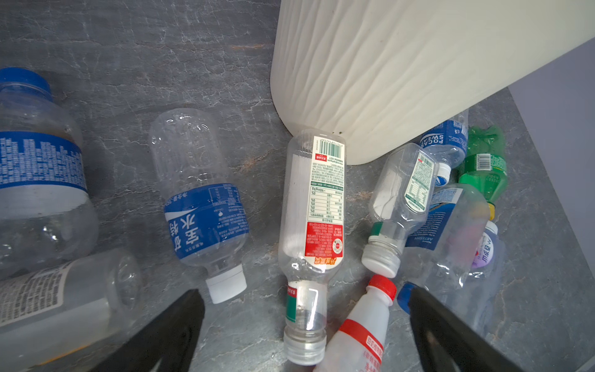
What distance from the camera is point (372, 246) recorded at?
9.56 inches

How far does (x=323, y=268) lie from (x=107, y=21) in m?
0.365

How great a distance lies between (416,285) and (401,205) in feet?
0.283

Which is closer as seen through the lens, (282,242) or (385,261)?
(282,242)

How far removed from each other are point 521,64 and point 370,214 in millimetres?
197

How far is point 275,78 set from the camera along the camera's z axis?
0.268 m

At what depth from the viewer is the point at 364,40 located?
0.143m

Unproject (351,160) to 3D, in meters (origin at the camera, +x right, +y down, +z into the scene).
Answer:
(0.069, -0.029, 0.287)

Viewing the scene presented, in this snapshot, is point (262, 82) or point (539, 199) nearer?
point (262, 82)

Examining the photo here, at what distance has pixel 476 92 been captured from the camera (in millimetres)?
157

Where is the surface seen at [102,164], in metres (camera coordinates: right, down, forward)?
(-0.200, -0.017, 0.209)

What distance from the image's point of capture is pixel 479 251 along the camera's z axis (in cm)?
27.8

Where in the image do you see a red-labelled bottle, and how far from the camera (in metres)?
(317, 209), 0.200 metres

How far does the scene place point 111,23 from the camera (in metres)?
0.253

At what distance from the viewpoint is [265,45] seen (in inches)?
12.64

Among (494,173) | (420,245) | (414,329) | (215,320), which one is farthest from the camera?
(494,173)

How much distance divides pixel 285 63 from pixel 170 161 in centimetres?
14.9

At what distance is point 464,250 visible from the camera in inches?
9.76
